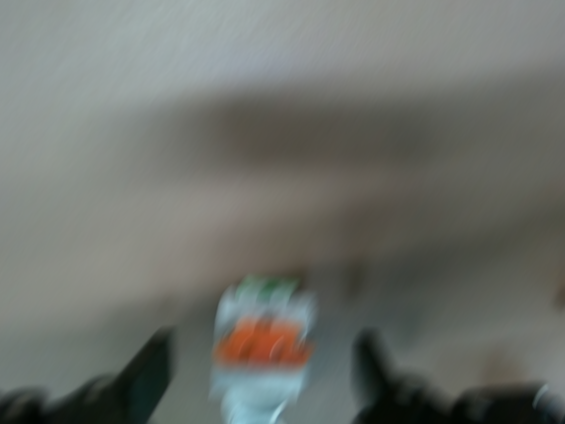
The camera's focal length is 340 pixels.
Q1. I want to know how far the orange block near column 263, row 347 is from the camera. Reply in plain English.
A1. 13.4 cm from the camera.

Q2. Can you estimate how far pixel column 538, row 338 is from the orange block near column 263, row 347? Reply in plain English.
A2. That's roughly 14.4 cm.

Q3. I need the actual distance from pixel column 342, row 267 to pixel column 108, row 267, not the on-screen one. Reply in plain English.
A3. Somewhere around 10.3 cm.

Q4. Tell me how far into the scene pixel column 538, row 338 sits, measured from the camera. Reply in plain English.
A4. 17.4 cm.

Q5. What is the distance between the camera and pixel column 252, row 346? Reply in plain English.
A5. Somewhere near 13.3 cm.

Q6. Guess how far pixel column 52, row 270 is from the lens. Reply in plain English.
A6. That's 14.8 cm.

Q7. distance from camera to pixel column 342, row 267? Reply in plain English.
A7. Roughly 15.3 cm.

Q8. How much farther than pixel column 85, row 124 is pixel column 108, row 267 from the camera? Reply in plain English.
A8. 2.3 cm farther.

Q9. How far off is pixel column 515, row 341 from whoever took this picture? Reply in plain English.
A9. 17.4 cm.

